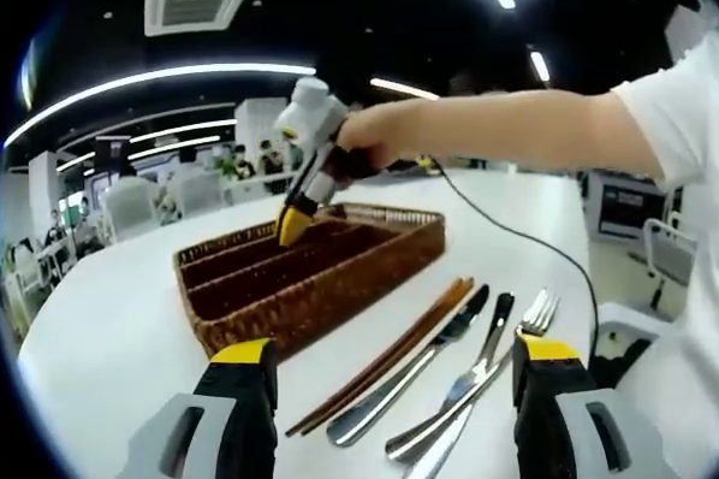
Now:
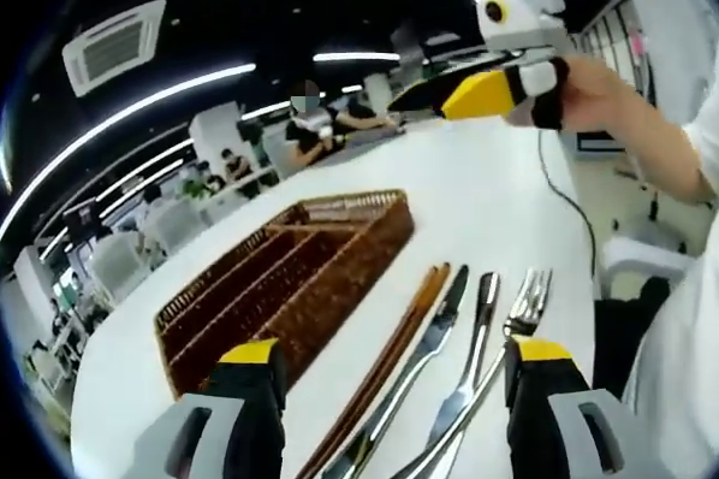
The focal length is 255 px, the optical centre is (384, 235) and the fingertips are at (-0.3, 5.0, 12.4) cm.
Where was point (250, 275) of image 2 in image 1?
[285, 245]
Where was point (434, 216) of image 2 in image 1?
[463, 244]
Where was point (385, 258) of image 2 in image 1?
[416, 263]
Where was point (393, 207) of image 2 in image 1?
[432, 225]
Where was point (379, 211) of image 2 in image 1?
[417, 226]
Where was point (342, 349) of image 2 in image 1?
[368, 322]
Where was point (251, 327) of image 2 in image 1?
[276, 288]
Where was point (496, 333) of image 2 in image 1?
[507, 336]
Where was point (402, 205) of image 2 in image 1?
[440, 225]
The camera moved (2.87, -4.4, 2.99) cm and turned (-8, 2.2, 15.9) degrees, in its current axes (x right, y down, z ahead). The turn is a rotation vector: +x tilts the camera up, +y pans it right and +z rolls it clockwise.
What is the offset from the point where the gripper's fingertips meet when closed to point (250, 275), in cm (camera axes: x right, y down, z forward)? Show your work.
In image 1: (285, 245)
Lens distortion: large, but it has little effect on this depth
Without the rotation = (285, 245) rotated by (8, -2.2, -15.9) degrees = (276, 238)
Shift in y = 238 − 275 = -37 px
Pixels from centre = 238 − 235 = 3 px
Depth = (focal length × move down − pixels from centre × move ahead) ÷ shift = (255 × (-4.4) − 3 × 2.99) ÷ (-37) = (-1122 − 8.97) ÷ (-37) = -1130.97 ÷ (-37) = 30.6 cm
Right of the camera ≈ -18.0 cm
Down from the camera ≈ 5.3 cm
Offset = (right, down, depth) − fingertips = (-18.0, 5.3, 30.6) − (-0.3, 5.0, 12.4) = (-17.7, 0.3, 18.2) cm
If I closed now, would that point be between the fingertips? no
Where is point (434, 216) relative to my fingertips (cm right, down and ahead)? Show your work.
In image 1: (463, 244)
Lens distortion: small
Without the rotation = (463, 244) rotated by (8, -2.2, -15.9) degrees = (448, 188)
Shift in y = 188 − 216 = -28 px
Pixels from centre = 188 − 235 = -47 px
Depth = (focal length × move down − pixels from centre × move ahead) ÷ shift = (255 × (-4.4) − (-47) × 2.99) ÷ (-28) = (-1122 − (-140.53)) ÷ (-28) = -981.47 ÷ (-28) = 35.1 cm
Right of the camera ≈ 7.0 cm
Down from the camera ≈ -2.7 cm
Offset = (right, down, depth) − fingertips = (7.0, -2.7, 35.1) − (-0.3, 5.0, 12.4) = (7.3, -7.7, 22.7) cm
If I closed now, would that point be between the fingertips? no
